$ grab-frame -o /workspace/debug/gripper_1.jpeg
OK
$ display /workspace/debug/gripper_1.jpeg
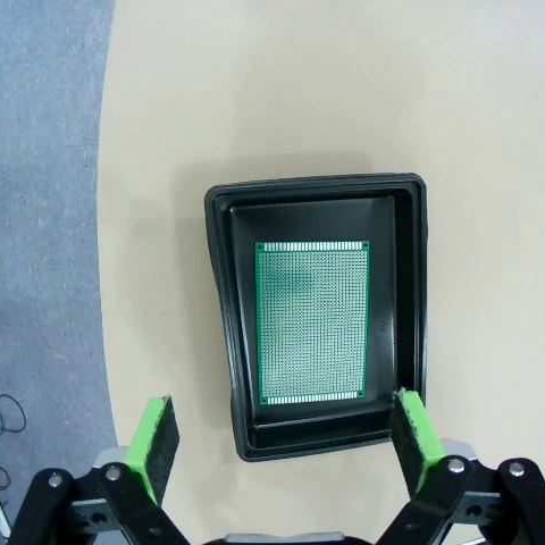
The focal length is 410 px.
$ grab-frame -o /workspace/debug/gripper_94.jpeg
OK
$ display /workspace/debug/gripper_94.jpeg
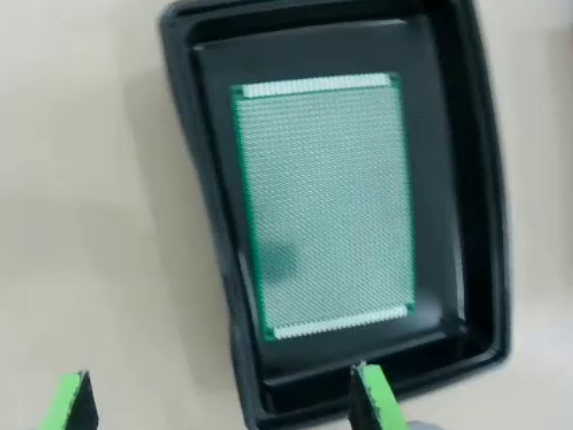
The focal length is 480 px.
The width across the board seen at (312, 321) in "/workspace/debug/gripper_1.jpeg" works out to 7.9 centimetres.
